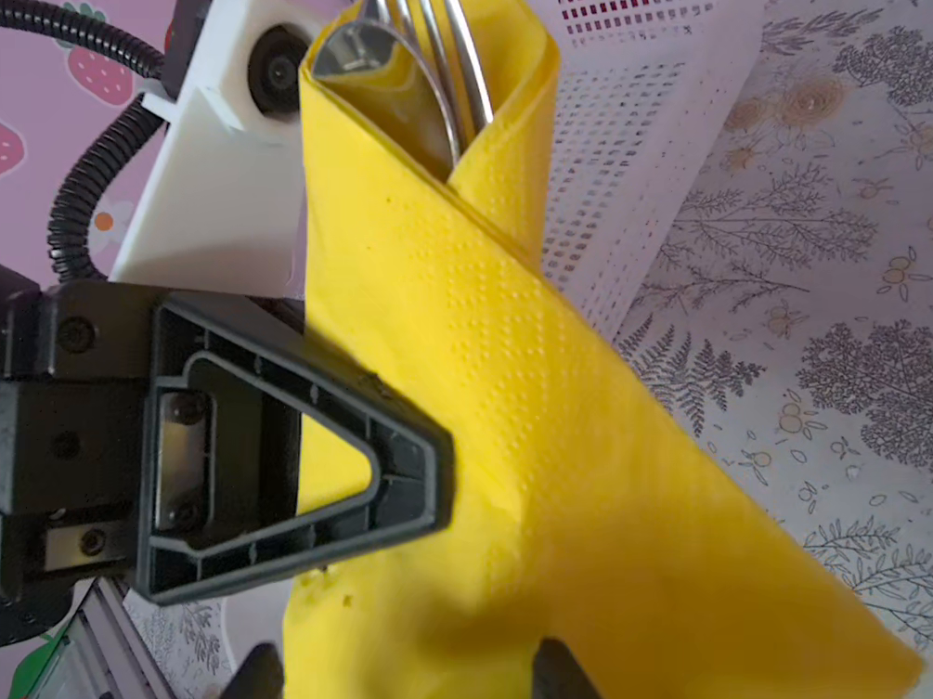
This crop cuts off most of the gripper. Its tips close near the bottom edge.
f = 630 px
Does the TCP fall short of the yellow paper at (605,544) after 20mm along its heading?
No.
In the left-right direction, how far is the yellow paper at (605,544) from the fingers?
Probably 1.2in to the right.
